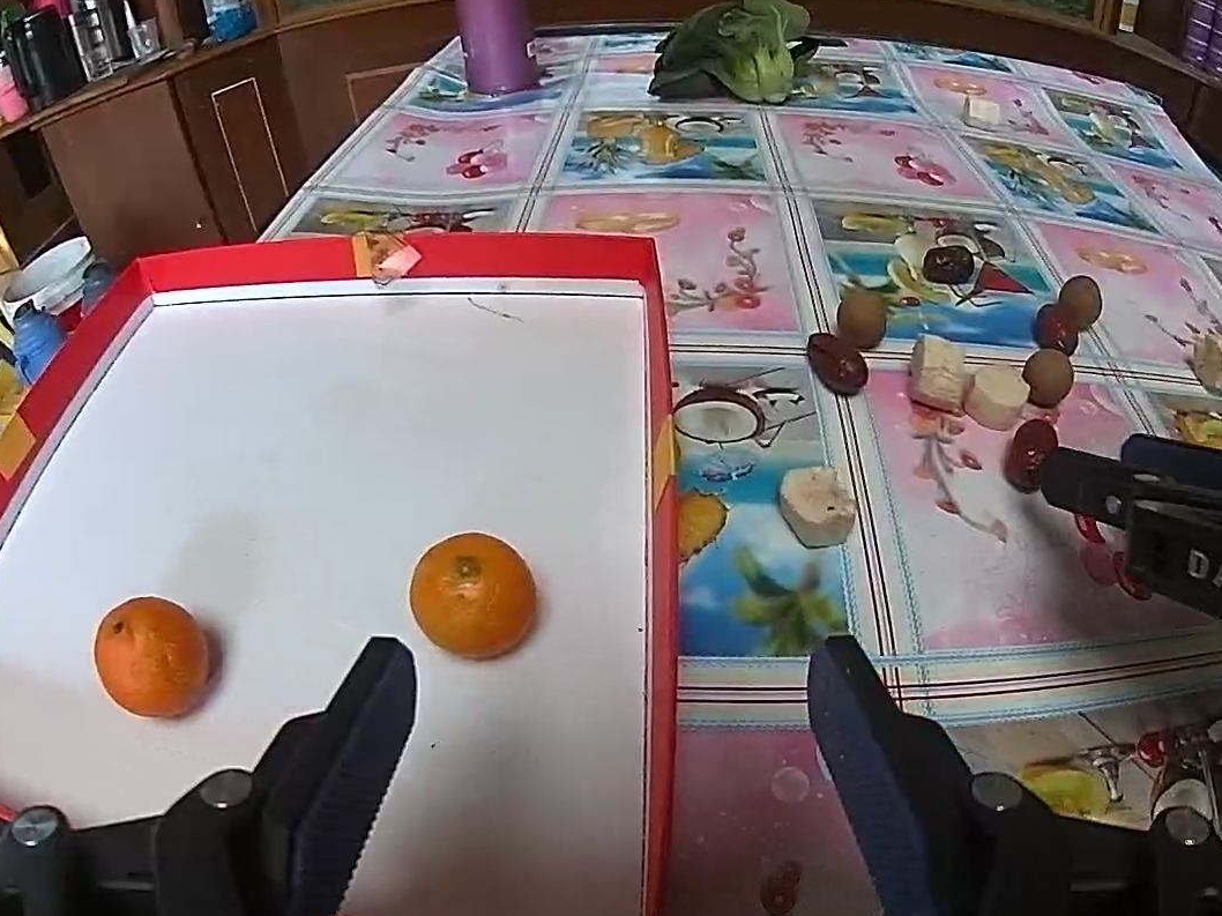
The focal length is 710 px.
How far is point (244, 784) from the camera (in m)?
0.072
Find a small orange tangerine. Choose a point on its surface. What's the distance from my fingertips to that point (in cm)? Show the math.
Where the fingertips would meet: at (606, 654), depth: about 13.1 cm
Small orange tangerine: at (471, 586), depth: about 17.2 cm
Forward = object depth - fingertip depth = 17.2 - 13.1 = 4.1 cm
Right of the fingertips: about -3.3 cm
Down from the fingertips: about -0.6 cm
Straight-line distance = sqrt(forward^2 + right^2 + down^2) = sqrt(4.1^2 + (-3.3)^2 + (-0.6)^2) = 5.3 cm
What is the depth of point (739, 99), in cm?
49.6
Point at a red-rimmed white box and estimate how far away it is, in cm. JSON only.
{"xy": [253, 440], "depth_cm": 24.5}
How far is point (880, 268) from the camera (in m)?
0.323
